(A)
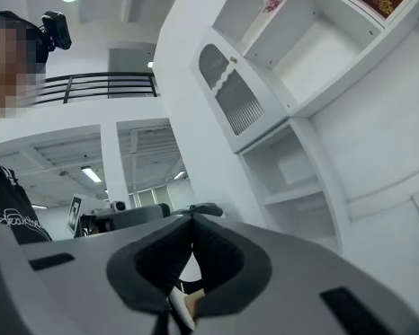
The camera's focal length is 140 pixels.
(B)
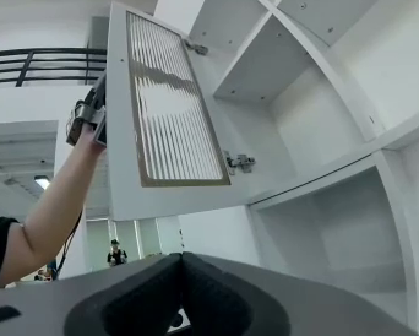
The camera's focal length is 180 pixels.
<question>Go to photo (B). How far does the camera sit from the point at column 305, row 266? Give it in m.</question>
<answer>0.42</answer>
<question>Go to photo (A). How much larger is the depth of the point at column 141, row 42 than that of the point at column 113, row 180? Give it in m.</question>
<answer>1.03</answer>
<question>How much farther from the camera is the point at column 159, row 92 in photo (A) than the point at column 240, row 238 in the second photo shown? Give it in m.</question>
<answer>1.22</answer>
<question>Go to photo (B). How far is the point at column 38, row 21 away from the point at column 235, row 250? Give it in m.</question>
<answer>4.41</answer>
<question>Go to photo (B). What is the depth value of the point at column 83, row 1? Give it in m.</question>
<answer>2.14</answer>
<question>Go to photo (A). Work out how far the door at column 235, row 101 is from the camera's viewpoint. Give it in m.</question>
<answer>0.55</answer>
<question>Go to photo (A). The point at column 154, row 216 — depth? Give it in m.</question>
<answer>0.14</answer>
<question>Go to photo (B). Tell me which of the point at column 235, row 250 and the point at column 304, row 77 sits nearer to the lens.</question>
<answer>point at column 304, row 77</answer>
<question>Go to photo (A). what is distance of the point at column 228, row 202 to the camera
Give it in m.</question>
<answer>1.15</answer>
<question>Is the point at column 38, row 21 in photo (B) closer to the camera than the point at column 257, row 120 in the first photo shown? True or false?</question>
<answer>false</answer>
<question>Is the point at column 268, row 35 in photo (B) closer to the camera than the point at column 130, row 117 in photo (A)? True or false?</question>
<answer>true</answer>
